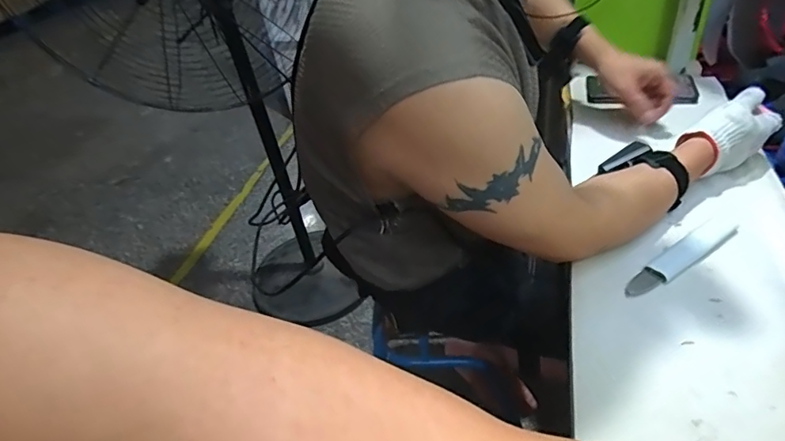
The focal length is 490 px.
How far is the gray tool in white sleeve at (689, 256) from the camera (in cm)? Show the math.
Edge pixels: (624, 294), (738, 217)
True size ≈ 15.2 cm
Size in pixels = √((738 - 624)² + (294 - 217)²) = 138 px
Depth = focal length × true size / size in pixels = 490 × 15.2 / 138 = 54.0 cm
